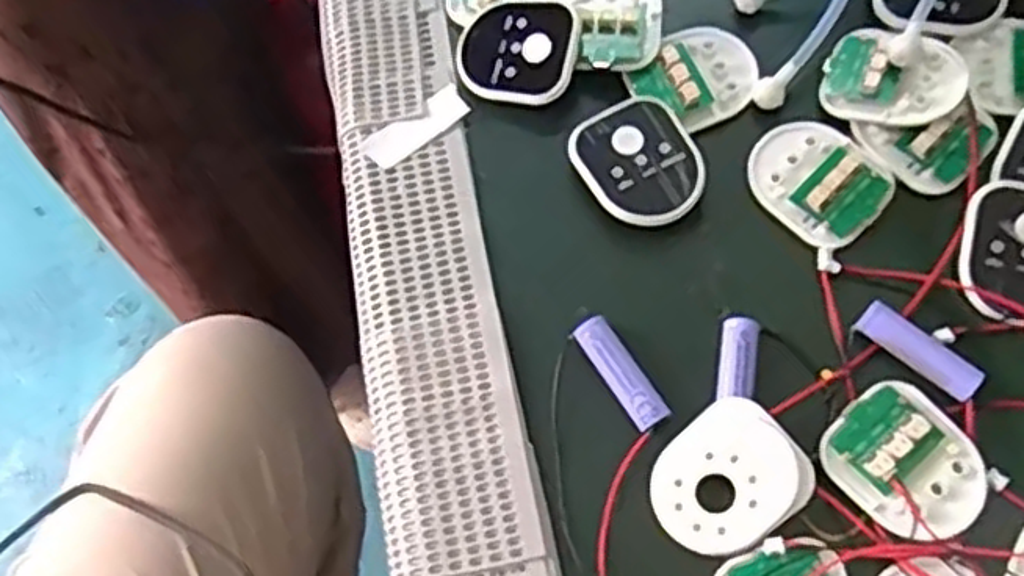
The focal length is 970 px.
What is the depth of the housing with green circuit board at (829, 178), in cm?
41.4
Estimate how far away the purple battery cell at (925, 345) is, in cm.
38.3
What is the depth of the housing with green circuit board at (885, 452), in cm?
36.6
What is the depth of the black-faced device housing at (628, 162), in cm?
41.9
